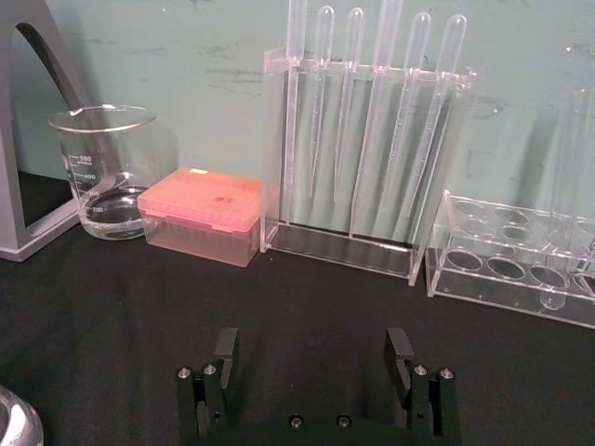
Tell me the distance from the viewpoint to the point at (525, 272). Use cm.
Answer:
32.0 cm
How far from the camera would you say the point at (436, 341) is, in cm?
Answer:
28.3 cm
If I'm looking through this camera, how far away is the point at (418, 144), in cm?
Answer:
34.2 cm
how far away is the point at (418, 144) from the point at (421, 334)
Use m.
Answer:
0.171 m
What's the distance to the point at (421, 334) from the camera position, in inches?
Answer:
11.4 in
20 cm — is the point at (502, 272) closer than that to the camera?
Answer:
nope
